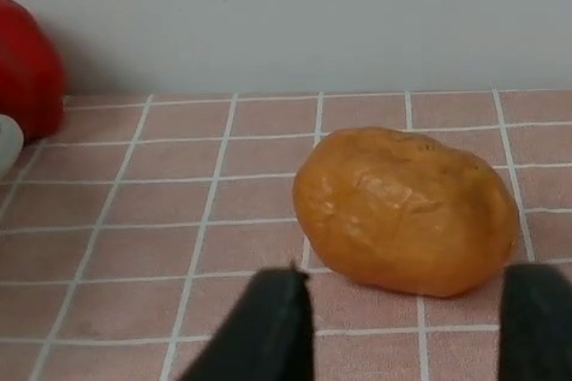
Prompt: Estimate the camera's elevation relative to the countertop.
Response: 27.3 centimetres

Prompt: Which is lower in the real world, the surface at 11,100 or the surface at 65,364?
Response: the surface at 65,364

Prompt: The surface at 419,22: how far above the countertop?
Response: 3.6 centimetres

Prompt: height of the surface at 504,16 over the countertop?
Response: 3.9 centimetres

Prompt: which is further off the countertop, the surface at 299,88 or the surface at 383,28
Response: the surface at 383,28

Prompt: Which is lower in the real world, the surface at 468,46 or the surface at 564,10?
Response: the surface at 468,46

